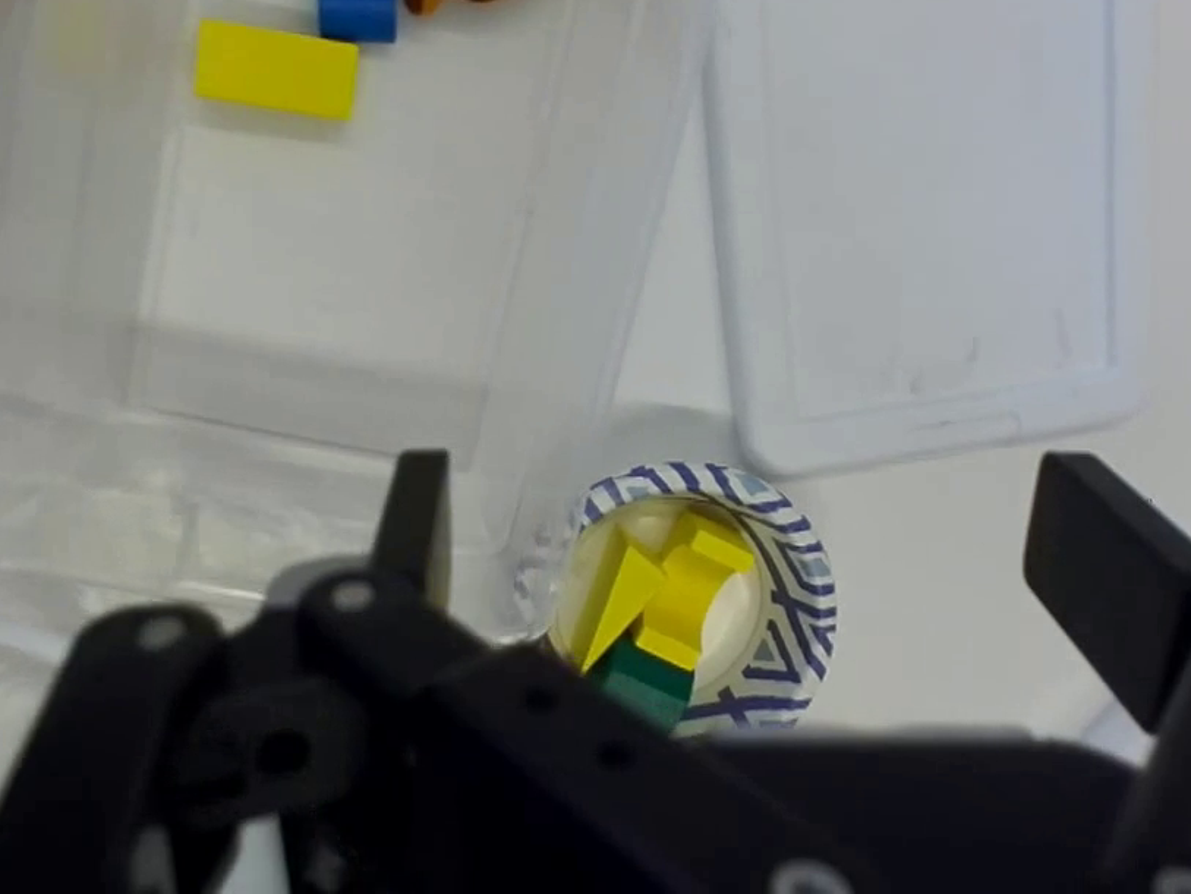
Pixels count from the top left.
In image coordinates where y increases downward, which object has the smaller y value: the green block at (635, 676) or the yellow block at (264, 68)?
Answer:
The yellow block
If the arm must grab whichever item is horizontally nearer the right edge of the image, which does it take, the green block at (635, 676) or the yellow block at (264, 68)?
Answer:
The green block
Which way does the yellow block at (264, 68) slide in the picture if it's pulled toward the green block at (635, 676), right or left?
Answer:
Right
